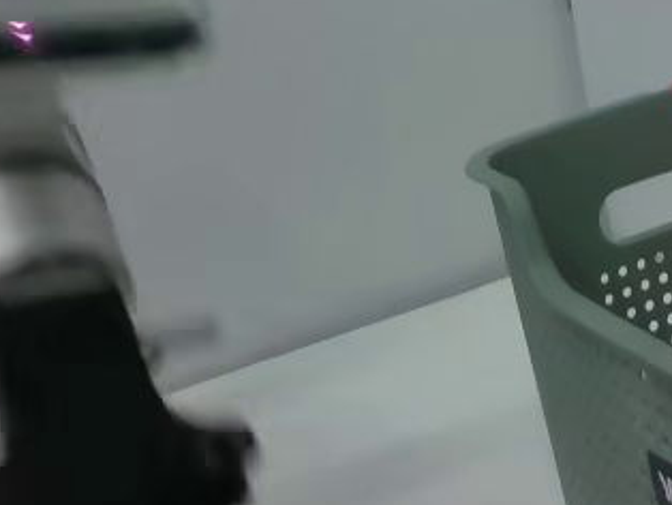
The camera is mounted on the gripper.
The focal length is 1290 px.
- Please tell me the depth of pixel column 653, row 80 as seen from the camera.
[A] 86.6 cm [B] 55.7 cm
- A
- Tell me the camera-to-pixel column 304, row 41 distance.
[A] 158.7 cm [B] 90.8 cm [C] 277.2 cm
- B
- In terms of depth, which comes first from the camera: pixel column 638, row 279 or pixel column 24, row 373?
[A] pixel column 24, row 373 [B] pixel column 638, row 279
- A
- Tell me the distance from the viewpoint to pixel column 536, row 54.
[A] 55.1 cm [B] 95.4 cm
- B
